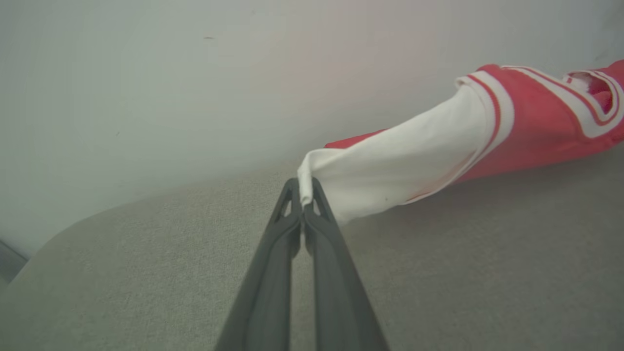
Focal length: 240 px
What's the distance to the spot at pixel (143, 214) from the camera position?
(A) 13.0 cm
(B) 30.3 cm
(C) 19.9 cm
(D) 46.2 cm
(B)
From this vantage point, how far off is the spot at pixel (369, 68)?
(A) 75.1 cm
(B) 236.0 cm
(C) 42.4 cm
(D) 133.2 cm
(C)
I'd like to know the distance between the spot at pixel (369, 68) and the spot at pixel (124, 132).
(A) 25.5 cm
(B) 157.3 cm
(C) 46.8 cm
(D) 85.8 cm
(C)
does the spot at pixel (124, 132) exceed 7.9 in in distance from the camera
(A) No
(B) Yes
(B)
